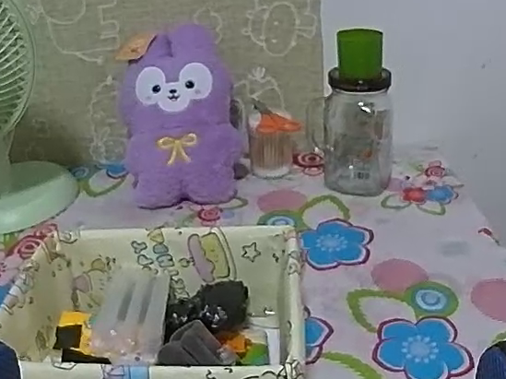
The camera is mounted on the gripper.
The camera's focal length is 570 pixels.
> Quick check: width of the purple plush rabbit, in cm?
about 12.7 centimeters
